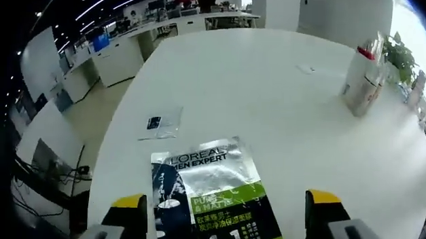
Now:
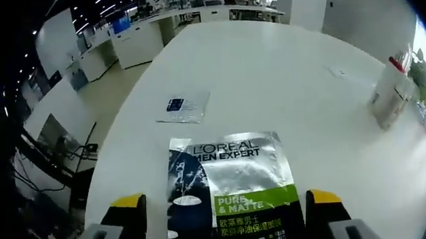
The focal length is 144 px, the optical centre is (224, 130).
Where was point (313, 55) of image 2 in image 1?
[283, 56]
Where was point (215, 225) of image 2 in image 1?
[193, 222]
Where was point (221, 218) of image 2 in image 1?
[198, 216]
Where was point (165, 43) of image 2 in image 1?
[145, 57]
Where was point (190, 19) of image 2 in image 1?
[168, 30]
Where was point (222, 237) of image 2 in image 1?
[200, 232]
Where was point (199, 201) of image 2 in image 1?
[178, 203]
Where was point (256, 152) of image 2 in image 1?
[223, 156]
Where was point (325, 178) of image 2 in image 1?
[293, 173]
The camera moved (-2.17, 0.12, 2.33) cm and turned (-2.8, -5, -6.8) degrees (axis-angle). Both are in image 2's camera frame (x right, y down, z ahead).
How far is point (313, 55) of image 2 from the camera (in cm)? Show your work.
Same point in image 1: (283, 56)
Lens distortion: too large to triangulate
Depth by eye ~ 31.2 cm
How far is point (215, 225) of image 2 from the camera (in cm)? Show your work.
Same point in image 1: (193, 222)
Lens distortion: too large to triangulate
Depth by eye ~ 9.9 cm
